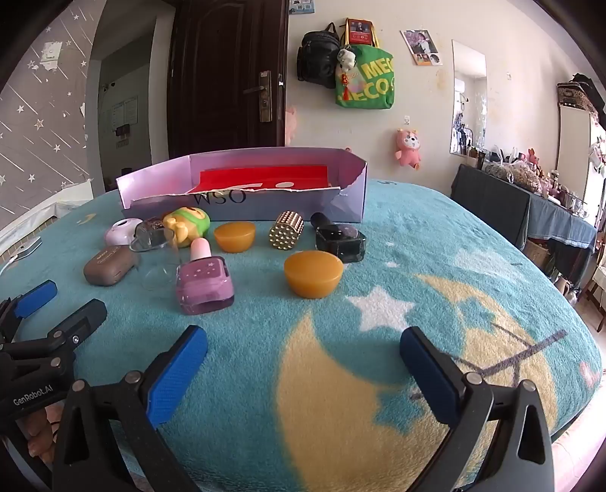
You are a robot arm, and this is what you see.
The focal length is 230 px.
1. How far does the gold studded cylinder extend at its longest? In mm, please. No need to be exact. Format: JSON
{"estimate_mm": 35}
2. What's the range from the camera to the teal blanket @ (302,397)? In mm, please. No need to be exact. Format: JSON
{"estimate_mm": 84}
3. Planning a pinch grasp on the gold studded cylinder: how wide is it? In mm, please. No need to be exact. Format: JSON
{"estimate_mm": 23}
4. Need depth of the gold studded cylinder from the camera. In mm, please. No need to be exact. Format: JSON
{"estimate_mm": 185}
